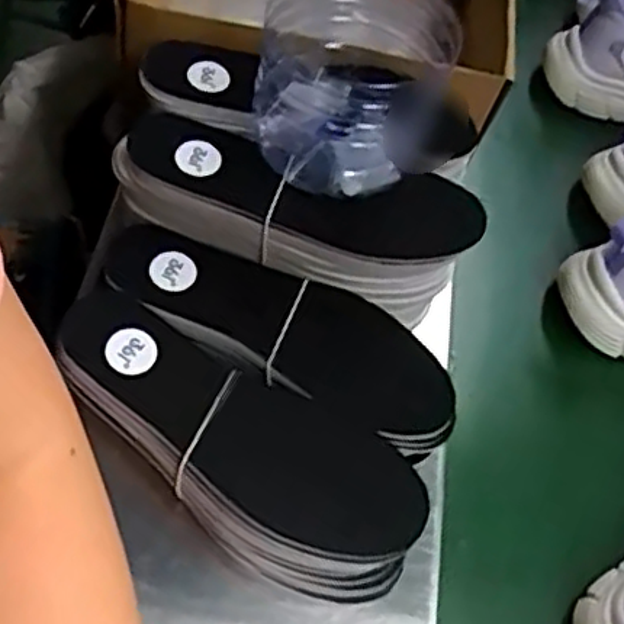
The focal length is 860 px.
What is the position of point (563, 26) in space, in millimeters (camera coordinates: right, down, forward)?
(213, -242, 727)

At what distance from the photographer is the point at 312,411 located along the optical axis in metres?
0.459

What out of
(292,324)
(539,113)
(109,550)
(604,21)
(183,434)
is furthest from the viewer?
(539,113)

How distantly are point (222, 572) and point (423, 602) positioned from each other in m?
0.105

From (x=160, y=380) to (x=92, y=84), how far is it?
98.8 cm

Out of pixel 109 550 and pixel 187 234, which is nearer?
pixel 109 550

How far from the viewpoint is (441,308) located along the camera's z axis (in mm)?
574

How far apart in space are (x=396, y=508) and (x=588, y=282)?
0.229 m

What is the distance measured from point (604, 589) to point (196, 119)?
350 mm

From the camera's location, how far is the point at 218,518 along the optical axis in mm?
433

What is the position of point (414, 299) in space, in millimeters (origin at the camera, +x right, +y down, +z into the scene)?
(60, -8, 512)

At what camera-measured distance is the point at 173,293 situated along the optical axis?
1.580 ft

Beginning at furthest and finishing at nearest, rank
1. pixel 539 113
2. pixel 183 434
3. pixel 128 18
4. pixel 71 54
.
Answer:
1. pixel 71 54
2. pixel 539 113
3. pixel 128 18
4. pixel 183 434

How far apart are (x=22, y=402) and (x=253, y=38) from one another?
33.3cm

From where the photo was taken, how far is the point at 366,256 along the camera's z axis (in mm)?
466

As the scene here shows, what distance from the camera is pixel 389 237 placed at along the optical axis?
1.548 feet

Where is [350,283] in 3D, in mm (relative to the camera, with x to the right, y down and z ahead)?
(22, -16, 490)

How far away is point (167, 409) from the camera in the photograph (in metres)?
0.435

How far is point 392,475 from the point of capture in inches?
17.59

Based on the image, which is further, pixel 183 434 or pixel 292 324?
pixel 292 324

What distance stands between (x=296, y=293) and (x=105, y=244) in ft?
0.371

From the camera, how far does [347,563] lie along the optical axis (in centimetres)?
41.9
